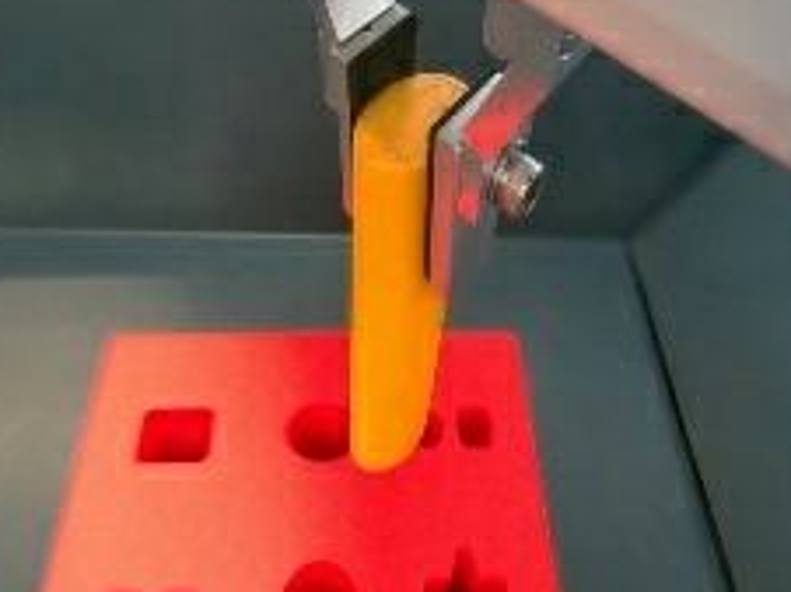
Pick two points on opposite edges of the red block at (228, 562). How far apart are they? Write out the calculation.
Real size ≈ 22.6 cm
Edges: (50, 562), (551, 562)
Size in the image = 551 − 50 = 501 px
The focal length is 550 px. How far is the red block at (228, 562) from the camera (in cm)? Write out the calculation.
Distance = focal length × real size / size in the image = 550 × 22.6 / 501 = 24.8 cm
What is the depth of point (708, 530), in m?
0.31
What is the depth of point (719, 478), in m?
0.31
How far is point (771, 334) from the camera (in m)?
0.32
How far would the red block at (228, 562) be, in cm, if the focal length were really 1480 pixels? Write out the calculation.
Distance = focal length × real size / size in the image = 1480 × 22.6 / 501 = 66.8 cm
